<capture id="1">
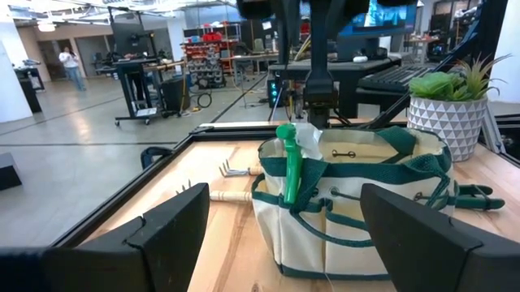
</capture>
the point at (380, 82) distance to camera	90.9 centimetres.
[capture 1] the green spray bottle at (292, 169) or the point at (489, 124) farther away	The point at (489, 124).
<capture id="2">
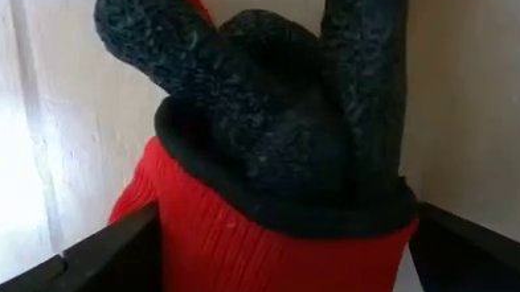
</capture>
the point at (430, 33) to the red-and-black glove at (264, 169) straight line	4.4 centimetres.
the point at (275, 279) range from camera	7.7 centimetres.
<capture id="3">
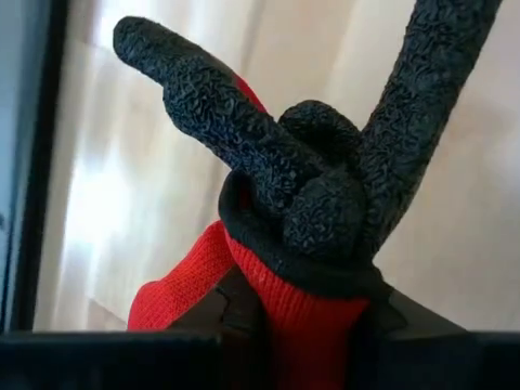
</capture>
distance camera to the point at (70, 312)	27.6 centimetres.
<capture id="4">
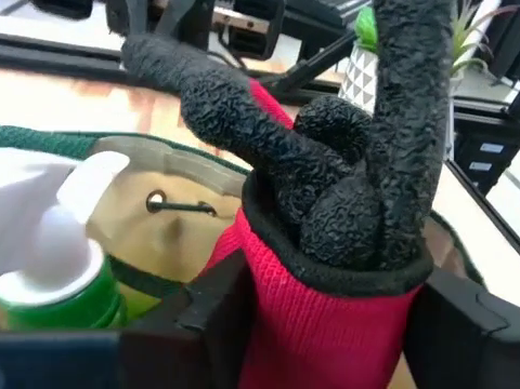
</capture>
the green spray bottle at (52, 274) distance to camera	10.4 centimetres.
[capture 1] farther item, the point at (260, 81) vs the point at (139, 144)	The point at (260, 81).
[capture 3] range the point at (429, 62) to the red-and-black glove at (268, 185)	3.9 centimetres.
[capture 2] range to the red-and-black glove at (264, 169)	7.5 centimetres.
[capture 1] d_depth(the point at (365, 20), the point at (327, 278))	73.8 centimetres.
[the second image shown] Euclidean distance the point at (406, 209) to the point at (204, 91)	4.3 centimetres.
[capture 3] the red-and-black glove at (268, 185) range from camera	7.2 centimetres.
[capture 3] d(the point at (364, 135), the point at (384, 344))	4.1 centimetres.
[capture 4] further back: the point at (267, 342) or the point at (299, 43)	The point at (299, 43).
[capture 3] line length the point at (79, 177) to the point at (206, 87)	22.3 centimetres.
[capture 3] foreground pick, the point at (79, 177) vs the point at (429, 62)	The point at (429, 62).
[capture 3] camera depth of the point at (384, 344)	5.6 centimetres.
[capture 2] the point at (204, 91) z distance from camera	7.5 centimetres.
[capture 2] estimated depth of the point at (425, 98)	9.1 centimetres.
